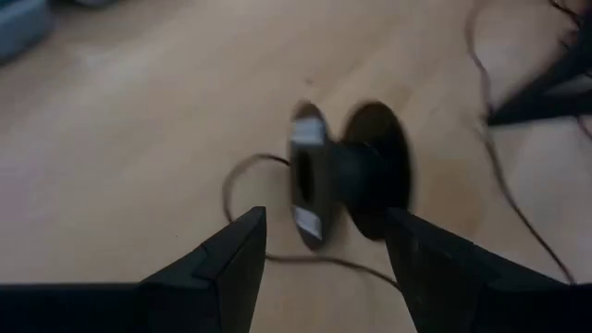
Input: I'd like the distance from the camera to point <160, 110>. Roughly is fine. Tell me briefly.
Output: Measured from the camera, point <160, 110> is 7 inches away.
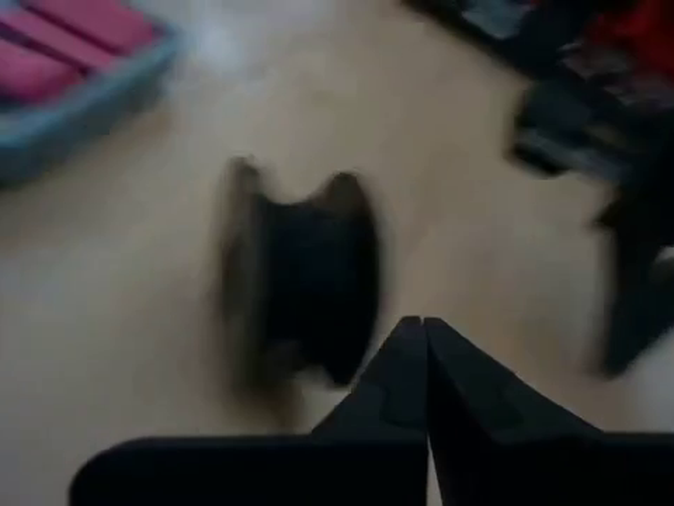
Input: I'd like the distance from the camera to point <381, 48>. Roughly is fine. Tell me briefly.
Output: Measured from the camera, point <381, 48> is 14 inches away.
